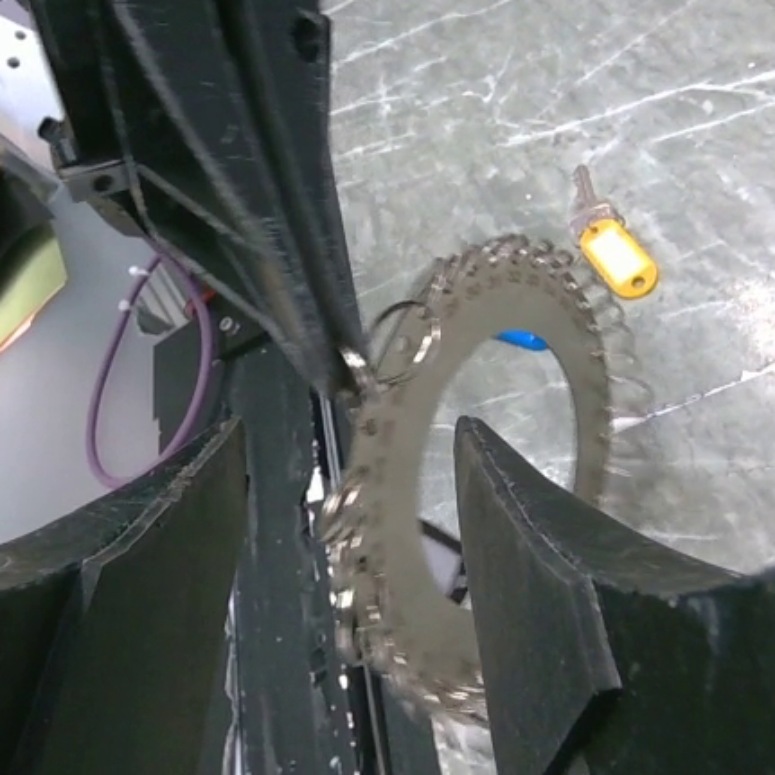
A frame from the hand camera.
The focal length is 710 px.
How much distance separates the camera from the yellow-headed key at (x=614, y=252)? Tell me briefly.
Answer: Approximately 34.2 centimeters.
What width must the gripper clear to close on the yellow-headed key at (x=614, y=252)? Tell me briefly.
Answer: The yellow-headed key at (x=614, y=252): about 2.3 centimeters.
